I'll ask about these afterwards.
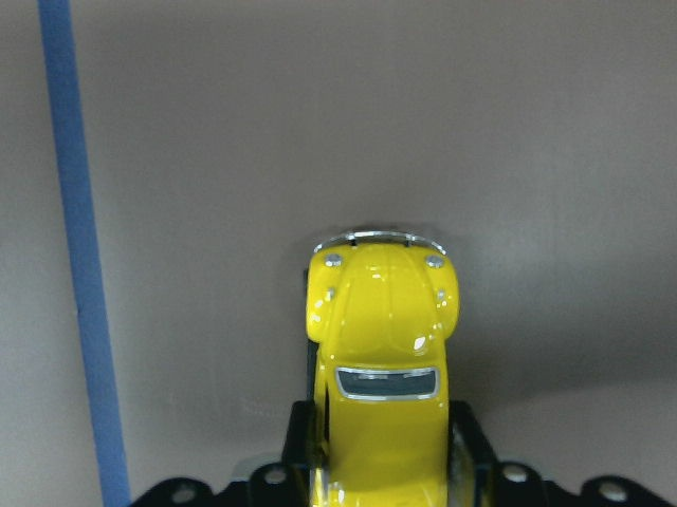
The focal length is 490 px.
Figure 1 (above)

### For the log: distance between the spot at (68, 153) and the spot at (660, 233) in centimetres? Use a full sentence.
The 3D distance between the spot at (68, 153) and the spot at (660, 233) comes to 20.1 centimeters.

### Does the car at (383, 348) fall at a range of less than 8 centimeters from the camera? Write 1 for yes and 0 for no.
0

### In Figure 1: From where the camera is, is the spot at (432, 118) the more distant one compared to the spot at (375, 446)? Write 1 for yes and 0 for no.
1

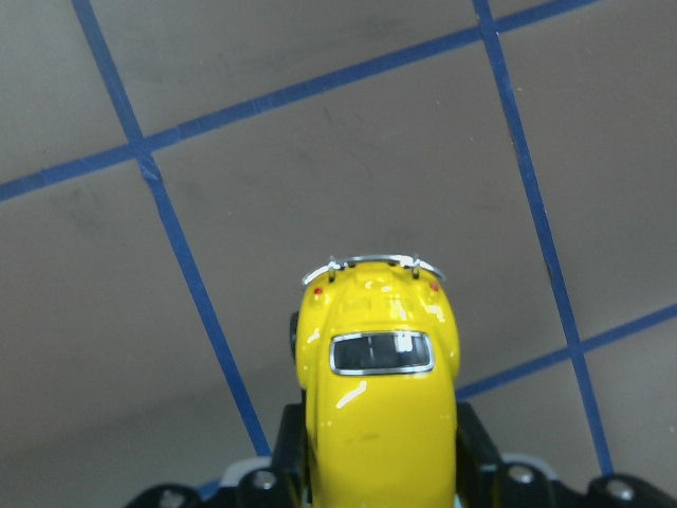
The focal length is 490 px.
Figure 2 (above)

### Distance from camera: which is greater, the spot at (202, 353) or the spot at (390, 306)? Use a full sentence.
Of the spot at (202, 353) and the spot at (390, 306), the more distant from the viewpoint is the spot at (202, 353).

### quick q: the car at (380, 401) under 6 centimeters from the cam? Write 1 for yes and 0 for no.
0

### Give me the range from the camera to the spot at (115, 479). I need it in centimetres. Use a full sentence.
The distance between the lens and the spot at (115, 479) is 33.8 centimeters.

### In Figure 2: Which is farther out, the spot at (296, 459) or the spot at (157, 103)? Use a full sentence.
Of the pair the spot at (296, 459) and the spot at (157, 103), the one farther out is the spot at (157, 103).

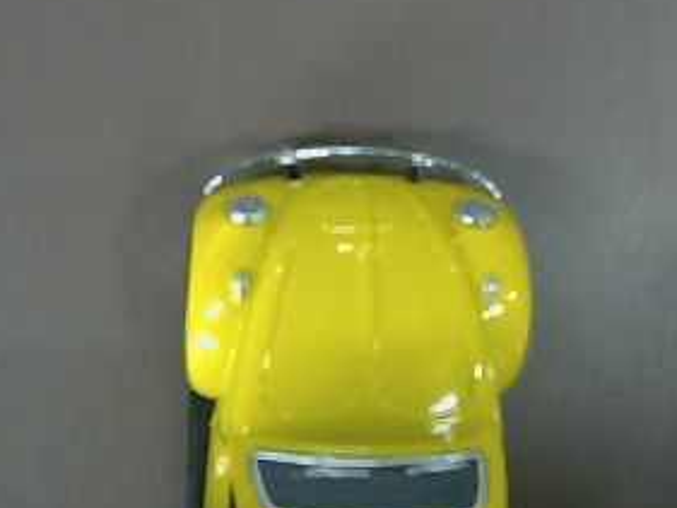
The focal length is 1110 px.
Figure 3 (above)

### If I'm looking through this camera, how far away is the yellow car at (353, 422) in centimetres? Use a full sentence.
As far as I can tell, the yellow car at (353, 422) is 14.2 centimeters from the camera.

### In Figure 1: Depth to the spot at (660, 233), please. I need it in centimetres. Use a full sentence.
Along the camera's viewing axis, the spot at (660, 233) is 16.9 centimeters out.

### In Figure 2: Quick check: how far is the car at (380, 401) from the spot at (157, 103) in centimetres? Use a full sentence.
The 3D distance between the car at (380, 401) and the spot at (157, 103) comes to 25.9 centimeters.

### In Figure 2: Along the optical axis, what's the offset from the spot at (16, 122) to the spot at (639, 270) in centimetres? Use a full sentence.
Along the optical axis, the spot at (639, 270) is offset behind the spot at (16, 122) by 5.4 centimeters.

